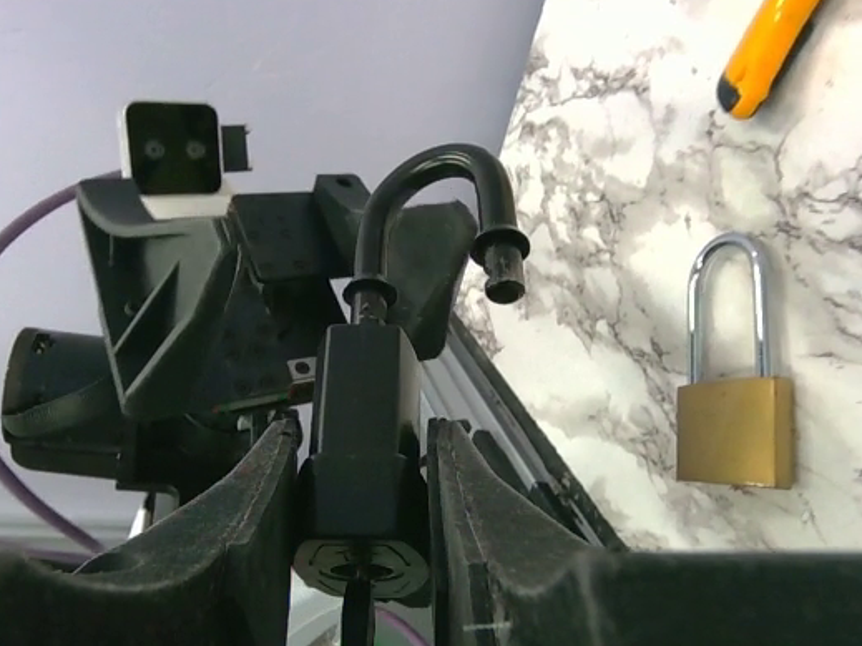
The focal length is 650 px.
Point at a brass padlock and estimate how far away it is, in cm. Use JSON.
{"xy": [734, 420], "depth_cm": 27.6}
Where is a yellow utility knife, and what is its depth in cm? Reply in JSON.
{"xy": [779, 30], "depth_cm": 27.0}
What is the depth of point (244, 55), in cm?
53.6
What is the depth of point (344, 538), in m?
0.123
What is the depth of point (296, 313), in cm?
26.5
